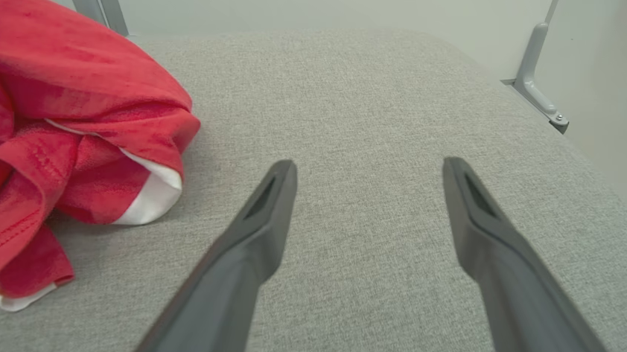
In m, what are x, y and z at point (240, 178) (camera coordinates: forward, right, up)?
(0.253, -0.048, -0.001)

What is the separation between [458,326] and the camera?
0.190 metres

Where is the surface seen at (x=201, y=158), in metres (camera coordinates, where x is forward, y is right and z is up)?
(0.265, -0.077, 0.013)

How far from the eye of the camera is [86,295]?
0.649 ft

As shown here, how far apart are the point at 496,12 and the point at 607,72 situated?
769 mm

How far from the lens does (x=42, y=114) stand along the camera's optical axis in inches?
7.58

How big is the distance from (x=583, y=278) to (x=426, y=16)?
0.728 meters

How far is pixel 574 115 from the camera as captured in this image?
1.004 m

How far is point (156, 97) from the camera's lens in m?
0.209

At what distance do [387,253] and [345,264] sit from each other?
0.026 metres

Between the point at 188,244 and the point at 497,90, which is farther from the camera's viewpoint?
the point at 497,90

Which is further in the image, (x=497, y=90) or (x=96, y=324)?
(x=497, y=90)

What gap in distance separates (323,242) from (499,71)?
92.0 cm

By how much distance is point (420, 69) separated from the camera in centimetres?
38.4

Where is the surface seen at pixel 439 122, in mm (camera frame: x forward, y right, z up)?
(308, 110, 46)

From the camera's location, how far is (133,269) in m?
0.207

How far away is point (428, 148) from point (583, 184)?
124 millimetres

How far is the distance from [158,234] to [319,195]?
0.313 feet

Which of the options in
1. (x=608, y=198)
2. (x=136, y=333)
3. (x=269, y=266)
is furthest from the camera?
(x=608, y=198)

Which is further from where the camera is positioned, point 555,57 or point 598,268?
point 555,57

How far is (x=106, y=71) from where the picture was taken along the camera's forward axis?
19.7 cm

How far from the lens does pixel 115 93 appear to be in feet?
0.640

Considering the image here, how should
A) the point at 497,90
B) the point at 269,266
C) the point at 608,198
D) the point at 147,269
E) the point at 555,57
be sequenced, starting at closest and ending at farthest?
the point at 269,266, the point at 147,269, the point at 608,198, the point at 497,90, the point at 555,57
